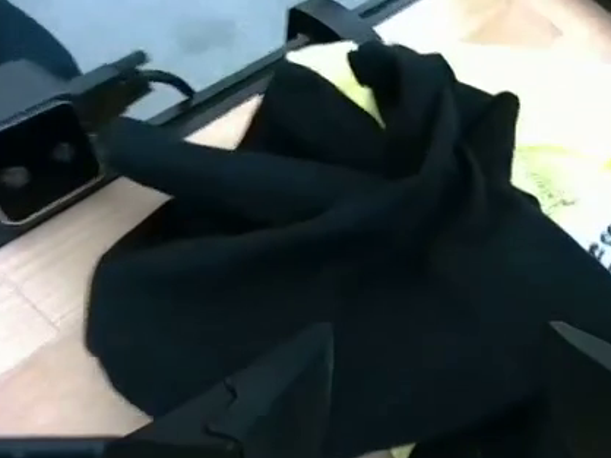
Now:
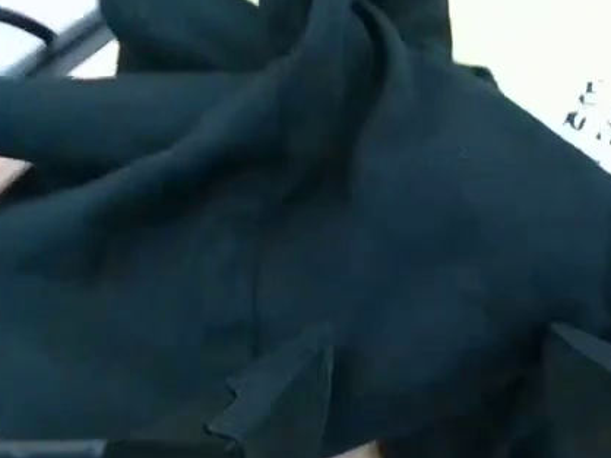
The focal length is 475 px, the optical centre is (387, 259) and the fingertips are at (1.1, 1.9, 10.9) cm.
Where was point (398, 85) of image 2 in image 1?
[476, 202]
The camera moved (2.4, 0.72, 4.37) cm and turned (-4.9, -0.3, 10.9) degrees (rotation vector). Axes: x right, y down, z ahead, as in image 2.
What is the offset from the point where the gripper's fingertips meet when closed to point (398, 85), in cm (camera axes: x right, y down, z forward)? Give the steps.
Match in image 1: (476, 202)
Lens distortion: small
With the camera's turn undone = (476, 202) rotated by (4.9, 0.3, -10.9) degrees = (463, 144)
Shift in x = 463 − 398 = 65 px
Pixels from centre = 463 − 387 = 76 px
Depth = (focal length × move right − pixels from centre × move ahead) / shift = (475 × 2.4 − 76 × 4.37) / 65 = (1140 − 332.12) / 65 = 807.88 / 65 = 12.4 cm
Right of the camera = (x − centre x) × depth / focal length = (398 − 387) × 12.4 / 475 = 0.3 cm
Down from the camera = (y − centre y) × depth / focal length = (85 − 259) × 12.4 / 475 = -4.5 cm
From the fingertips = (right, down, depth) − fingertips = (0.3, -4.5, 12.4) − (1.1, 1.9, 10.9) = (-0.8, -6.4, 1.5) cm
Between the fingers? no
